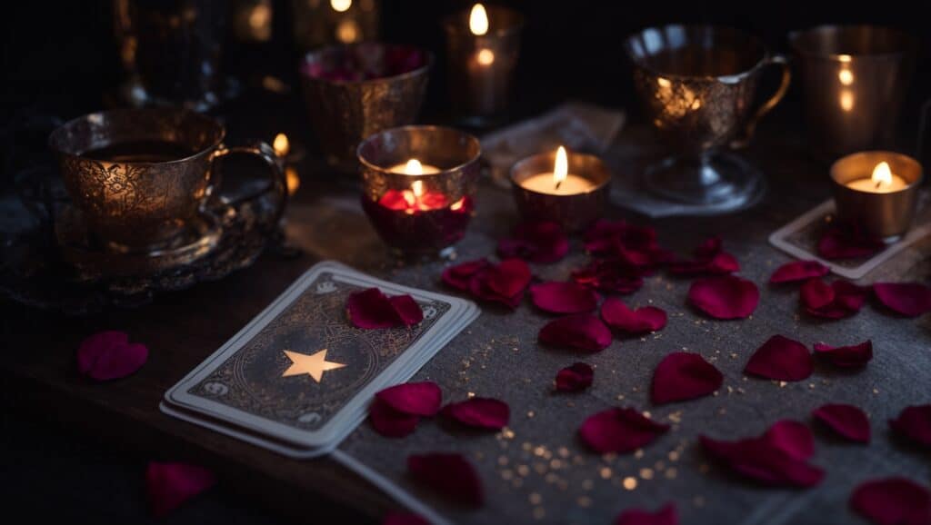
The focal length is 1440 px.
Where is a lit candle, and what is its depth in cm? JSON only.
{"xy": [558, 179], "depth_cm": 73.9}
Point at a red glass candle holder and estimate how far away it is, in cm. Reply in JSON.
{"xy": [422, 193], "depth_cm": 69.6}
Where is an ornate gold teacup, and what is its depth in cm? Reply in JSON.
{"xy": [145, 173], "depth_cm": 66.5}
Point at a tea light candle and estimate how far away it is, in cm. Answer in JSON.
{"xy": [877, 191], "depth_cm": 71.3}
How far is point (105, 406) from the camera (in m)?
0.629
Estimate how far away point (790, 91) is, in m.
0.879
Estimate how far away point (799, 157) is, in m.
0.819
